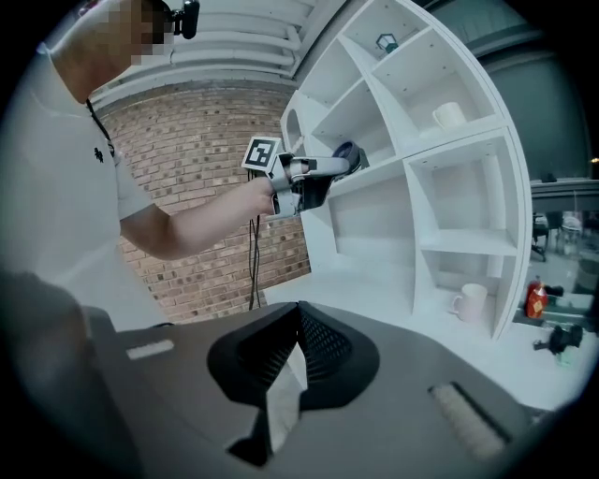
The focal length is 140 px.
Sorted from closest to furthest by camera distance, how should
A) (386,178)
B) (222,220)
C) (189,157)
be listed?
(222,220) → (386,178) → (189,157)

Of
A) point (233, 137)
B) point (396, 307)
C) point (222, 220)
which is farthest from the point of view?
point (233, 137)

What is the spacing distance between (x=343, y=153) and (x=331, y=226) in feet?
1.862

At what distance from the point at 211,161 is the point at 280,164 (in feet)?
2.967

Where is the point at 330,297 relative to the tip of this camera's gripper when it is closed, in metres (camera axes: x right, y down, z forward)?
(0.155, 0.240, 0.535)

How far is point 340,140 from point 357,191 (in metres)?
0.324

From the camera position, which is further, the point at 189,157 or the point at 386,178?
the point at 189,157

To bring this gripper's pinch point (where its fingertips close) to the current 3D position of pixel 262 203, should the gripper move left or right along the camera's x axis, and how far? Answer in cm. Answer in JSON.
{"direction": "left", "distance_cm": 6.3}

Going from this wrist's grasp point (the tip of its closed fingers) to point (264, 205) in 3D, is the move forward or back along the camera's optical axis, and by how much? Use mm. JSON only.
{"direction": "forward", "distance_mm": 152}

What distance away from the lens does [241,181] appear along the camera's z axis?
0.903 metres

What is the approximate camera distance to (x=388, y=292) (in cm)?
54.4

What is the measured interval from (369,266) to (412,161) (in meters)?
0.646

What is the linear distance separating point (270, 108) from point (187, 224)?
1306mm

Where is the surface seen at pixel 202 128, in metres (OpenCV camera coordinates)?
(-0.703, -0.779, 0.752)

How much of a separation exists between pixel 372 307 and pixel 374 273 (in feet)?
1.010

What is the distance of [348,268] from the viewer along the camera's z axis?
0.924 metres

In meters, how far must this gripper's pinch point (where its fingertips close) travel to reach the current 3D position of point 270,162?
0.216

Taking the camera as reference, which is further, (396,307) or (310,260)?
(310,260)

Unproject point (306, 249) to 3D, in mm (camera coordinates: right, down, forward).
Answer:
(52, 106, 1131)

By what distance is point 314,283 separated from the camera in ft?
2.680

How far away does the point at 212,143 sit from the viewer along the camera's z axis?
31.36 inches

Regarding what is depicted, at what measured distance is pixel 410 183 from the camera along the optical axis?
31.9 cm

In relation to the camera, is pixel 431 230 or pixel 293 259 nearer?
pixel 431 230

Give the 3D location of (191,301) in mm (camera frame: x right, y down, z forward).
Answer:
(-726, 439, 759)

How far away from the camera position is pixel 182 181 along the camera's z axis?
72.7 centimetres

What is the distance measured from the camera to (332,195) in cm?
87.8

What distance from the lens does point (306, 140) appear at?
0.664m
